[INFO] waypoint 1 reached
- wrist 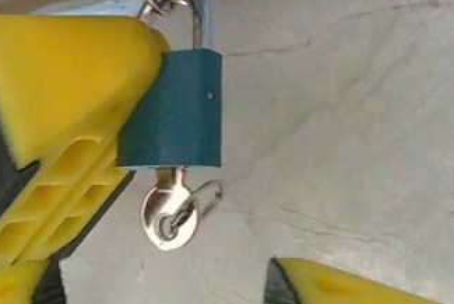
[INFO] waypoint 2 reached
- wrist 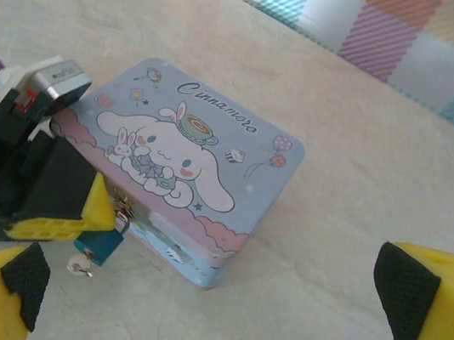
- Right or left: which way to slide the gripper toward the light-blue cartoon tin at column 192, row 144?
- From what I can see, left.
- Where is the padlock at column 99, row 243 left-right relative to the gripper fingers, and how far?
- For the padlock at column 99, row 243: 7.3 cm left.
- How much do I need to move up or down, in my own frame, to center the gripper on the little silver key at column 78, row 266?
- About 9.7 cm down.
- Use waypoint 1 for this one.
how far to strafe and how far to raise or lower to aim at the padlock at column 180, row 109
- Approximately 0.4 cm right and 1.7 cm up.
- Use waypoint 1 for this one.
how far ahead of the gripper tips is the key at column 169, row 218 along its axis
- Around 2.5 cm to go.
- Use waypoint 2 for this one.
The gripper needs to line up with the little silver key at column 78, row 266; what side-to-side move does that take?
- Roughly 8.3 cm left.
